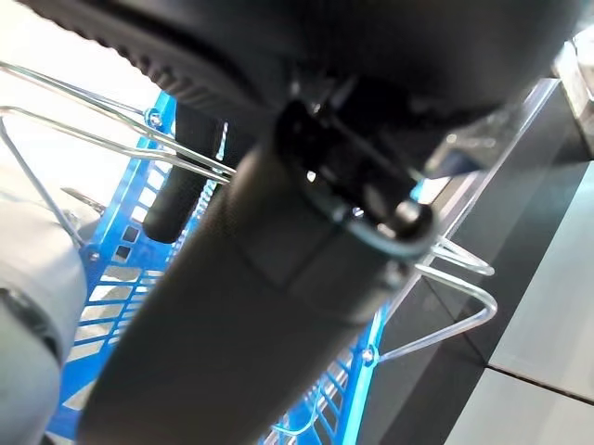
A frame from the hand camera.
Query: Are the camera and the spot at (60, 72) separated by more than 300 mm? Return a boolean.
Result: true
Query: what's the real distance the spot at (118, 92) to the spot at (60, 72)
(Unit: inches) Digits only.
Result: 3.1
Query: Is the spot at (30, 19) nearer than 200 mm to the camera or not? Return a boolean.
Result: false
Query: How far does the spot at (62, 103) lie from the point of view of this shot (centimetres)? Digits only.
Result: 41.2
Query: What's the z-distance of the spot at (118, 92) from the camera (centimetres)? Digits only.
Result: 44.2
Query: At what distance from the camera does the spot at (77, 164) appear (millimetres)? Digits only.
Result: 415
